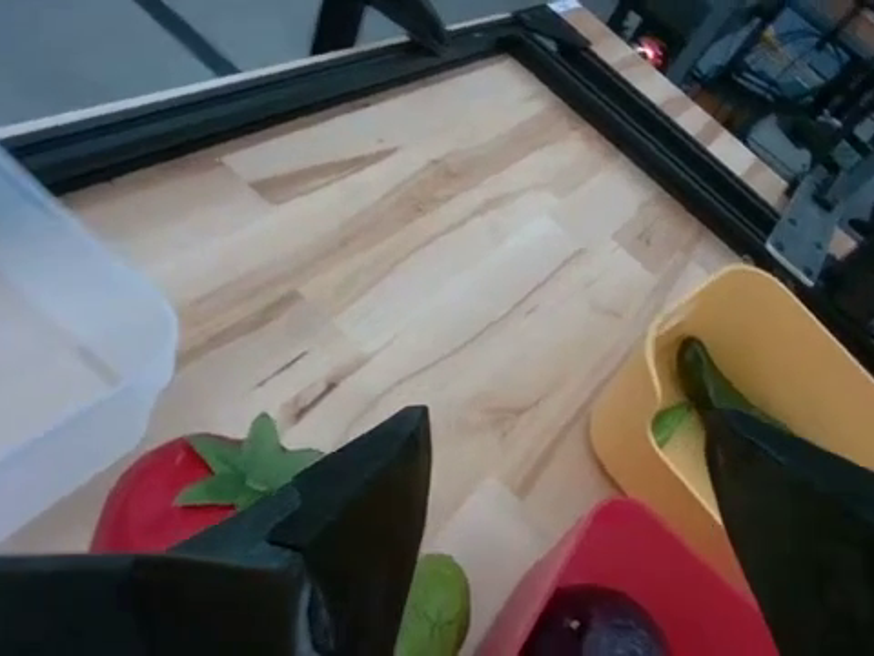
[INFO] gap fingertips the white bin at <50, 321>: 23.2 cm
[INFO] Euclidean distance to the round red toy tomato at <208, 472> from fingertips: 12.1 cm
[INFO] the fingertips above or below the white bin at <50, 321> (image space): below
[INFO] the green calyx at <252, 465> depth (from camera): 18.1 cm
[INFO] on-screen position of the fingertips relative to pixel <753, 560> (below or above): above
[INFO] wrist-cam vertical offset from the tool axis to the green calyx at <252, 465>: down by 4.4 cm
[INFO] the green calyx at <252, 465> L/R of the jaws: left
